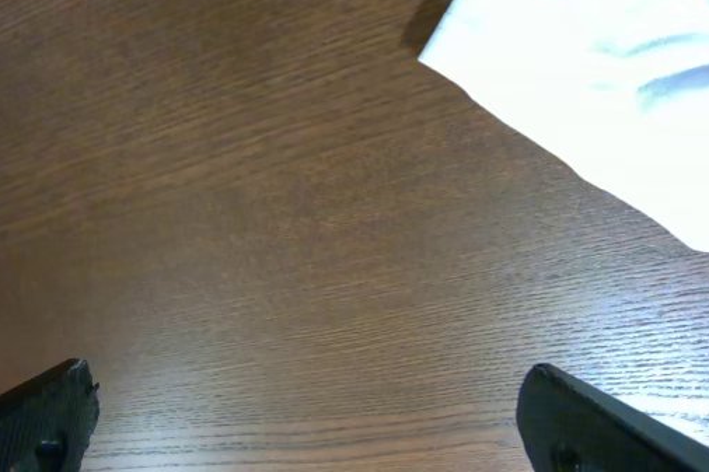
Input: How does the arm need to move the fingertips, in the gripper frame, to reach the white garment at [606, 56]?
[A] right: 11.3 centimetres, down: 5.6 centimetres, forward: 11.1 centimetres [B] right: 11.3 centimetres, up: 5.6 centimetres, forward: 11.1 centimetres [C] left: 11.3 centimetres, up: 5.6 centimetres, forward: 11.1 centimetres [D] left: 11.3 centimetres, down: 5.6 centimetres, forward: 11.1 centimetres
Output: [B]
